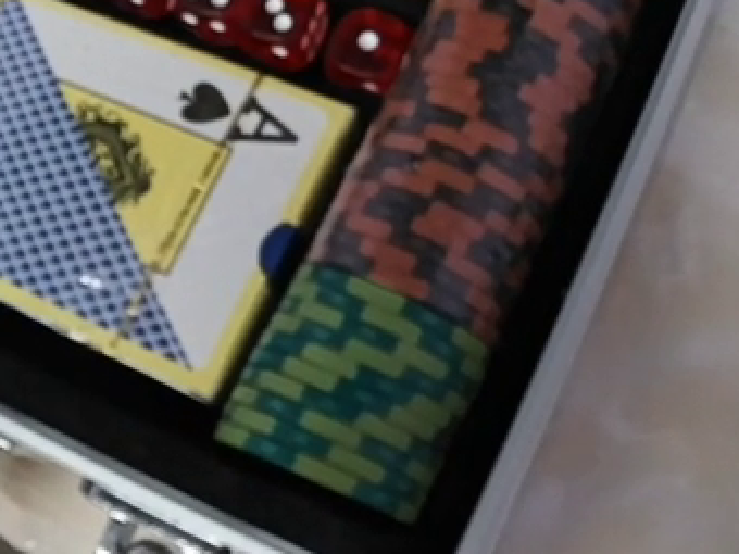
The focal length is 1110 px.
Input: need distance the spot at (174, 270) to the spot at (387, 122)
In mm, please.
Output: 51mm
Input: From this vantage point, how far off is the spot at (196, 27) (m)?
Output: 0.242m
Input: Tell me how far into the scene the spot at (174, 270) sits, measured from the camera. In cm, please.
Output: 21.3cm
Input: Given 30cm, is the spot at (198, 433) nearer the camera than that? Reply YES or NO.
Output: YES
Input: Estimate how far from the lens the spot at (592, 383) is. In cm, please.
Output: 22.1cm
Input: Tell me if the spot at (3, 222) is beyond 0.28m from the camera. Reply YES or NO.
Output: NO
